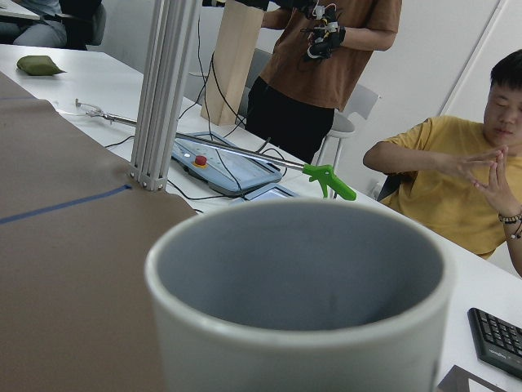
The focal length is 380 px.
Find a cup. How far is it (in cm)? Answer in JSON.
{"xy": [302, 294], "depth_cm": 14.6}
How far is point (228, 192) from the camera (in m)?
0.893
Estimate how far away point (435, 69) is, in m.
2.066
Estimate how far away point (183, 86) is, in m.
0.560
